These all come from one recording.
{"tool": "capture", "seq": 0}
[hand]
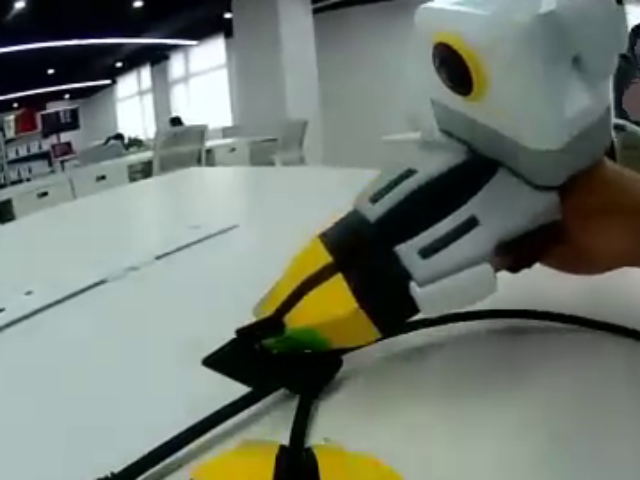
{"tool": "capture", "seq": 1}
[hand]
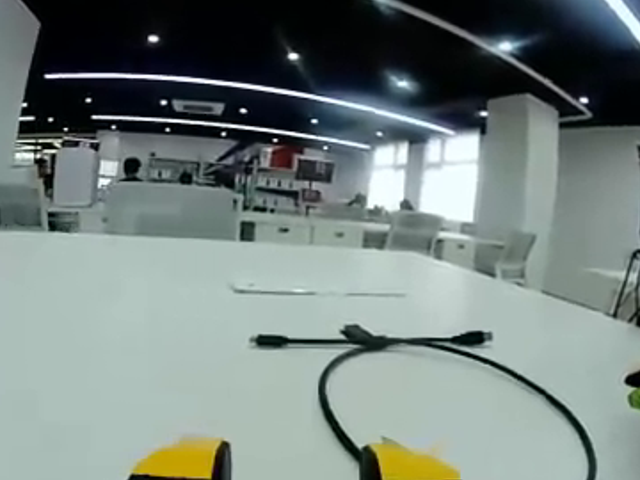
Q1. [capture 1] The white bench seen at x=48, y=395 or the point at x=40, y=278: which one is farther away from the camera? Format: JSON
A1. {"estimate": "point at x=40, y=278"}

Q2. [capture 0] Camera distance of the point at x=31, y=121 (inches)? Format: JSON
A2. {"estimate_in": 198.0}

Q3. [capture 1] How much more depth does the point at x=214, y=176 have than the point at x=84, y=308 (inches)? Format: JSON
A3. {"estimate_in": 226.4}

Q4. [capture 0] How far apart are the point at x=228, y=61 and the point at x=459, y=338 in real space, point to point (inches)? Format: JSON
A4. {"estimate_in": 251.3}

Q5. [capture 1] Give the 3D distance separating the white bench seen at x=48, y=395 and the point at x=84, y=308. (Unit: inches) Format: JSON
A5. {"estimate_in": 8.2}

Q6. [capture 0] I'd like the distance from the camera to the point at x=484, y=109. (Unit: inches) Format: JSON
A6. {"estimate_in": 4.9}

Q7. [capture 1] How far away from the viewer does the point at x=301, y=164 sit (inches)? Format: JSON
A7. {"estimate_in": 226.4}

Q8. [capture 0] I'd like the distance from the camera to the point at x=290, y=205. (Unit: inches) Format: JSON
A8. {"estimate_in": 19.8}

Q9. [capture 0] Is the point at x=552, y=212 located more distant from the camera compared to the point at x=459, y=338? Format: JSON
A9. {"estimate": false}

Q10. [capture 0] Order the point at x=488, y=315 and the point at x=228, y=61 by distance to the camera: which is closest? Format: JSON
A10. {"estimate": "point at x=488, y=315"}

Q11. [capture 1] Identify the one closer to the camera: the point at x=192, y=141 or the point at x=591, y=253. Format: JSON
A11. {"estimate": "point at x=591, y=253"}

